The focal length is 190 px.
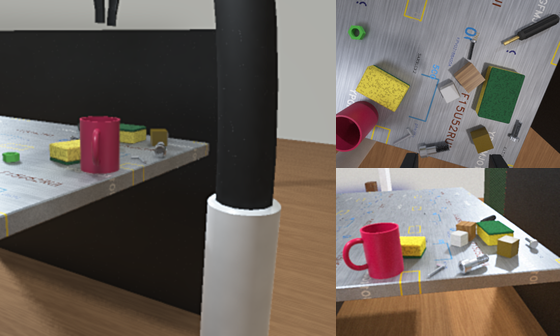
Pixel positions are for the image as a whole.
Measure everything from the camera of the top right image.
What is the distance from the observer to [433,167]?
1.19m

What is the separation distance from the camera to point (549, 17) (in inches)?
14.50

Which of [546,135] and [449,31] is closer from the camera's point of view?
[449,31]

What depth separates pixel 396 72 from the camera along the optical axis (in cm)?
39.4

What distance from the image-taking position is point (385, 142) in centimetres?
42.2

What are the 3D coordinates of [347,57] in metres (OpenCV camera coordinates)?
(-0.203, -0.054, 0.385)

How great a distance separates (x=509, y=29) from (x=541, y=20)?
5.9 centimetres

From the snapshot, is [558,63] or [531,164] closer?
[558,63]

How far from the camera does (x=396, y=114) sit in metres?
0.41

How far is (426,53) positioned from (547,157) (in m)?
1.15

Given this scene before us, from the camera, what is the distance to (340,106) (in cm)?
40.5

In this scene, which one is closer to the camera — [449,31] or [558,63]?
[449,31]

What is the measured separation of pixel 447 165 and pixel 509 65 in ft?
3.18

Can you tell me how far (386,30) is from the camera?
0.38m

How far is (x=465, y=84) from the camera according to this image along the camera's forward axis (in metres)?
0.36

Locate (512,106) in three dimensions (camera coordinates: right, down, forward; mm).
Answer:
(125, 42, 379)

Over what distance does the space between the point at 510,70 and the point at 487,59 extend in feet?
0.18

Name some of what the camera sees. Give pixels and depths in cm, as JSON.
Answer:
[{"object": "hex key", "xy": [405, 137], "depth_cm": 41.5}, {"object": "cube", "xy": [481, 140], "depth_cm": 39.0}, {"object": "sponge", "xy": [499, 94], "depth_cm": 37.4}, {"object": "bolt", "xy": [472, 48], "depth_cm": 38.1}, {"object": "block", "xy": [450, 92], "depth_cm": 37.4}]
